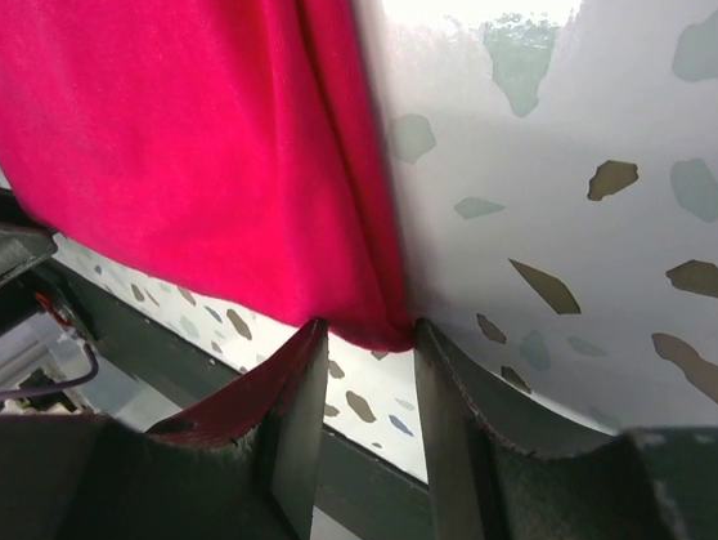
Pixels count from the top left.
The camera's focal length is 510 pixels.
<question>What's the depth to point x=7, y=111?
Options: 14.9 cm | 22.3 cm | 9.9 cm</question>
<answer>22.3 cm</answer>
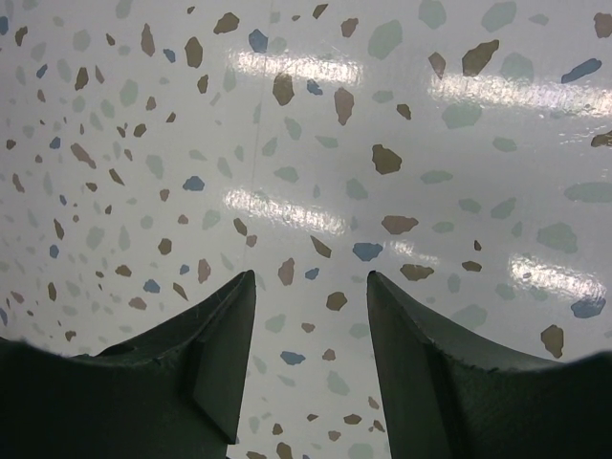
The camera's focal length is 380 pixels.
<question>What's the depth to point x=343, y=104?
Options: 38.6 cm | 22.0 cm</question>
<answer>22.0 cm</answer>
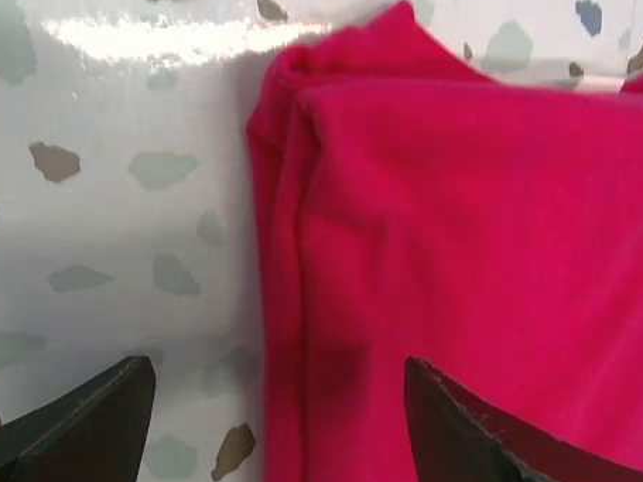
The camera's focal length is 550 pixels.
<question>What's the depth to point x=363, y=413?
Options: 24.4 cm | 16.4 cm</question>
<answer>16.4 cm</answer>
